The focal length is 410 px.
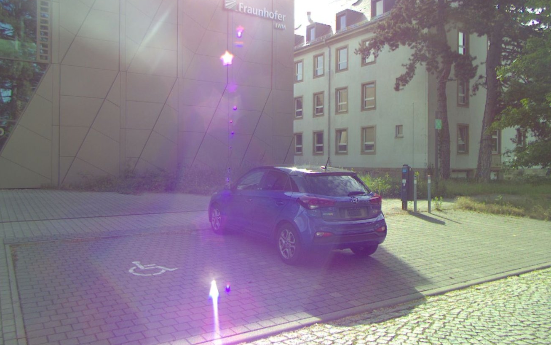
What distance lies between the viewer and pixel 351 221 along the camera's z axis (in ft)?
21.5

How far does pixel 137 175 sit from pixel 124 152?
1.94 meters

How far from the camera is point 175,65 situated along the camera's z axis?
1902 centimetres

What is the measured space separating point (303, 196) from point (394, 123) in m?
27.6

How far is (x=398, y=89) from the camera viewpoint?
3191 cm

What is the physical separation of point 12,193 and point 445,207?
556 inches

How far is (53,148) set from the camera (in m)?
16.0

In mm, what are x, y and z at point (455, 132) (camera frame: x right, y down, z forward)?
(13166, -2864, 32327)

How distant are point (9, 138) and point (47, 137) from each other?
1349mm

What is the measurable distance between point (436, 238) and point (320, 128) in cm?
3017

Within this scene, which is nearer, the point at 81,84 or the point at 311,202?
the point at 311,202

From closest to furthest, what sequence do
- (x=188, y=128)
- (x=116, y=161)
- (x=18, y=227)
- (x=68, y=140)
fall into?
(x=18, y=227), (x=68, y=140), (x=116, y=161), (x=188, y=128)

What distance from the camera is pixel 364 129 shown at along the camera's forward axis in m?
40.4

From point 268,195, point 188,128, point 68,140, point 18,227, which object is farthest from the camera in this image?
point 188,128

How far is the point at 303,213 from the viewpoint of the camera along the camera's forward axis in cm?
634

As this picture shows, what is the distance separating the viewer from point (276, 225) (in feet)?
22.5

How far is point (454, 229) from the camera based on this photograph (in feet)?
33.1

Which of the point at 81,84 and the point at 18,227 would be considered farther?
the point at 81,84

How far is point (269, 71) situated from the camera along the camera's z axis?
879 inches

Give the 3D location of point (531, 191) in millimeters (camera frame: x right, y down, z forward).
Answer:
(9799, 678, 17273)

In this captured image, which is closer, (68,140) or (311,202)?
(311,202)

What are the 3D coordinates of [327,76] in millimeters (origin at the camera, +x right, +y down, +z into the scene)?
(4573, -8361, 37834)

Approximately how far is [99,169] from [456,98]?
25.8m
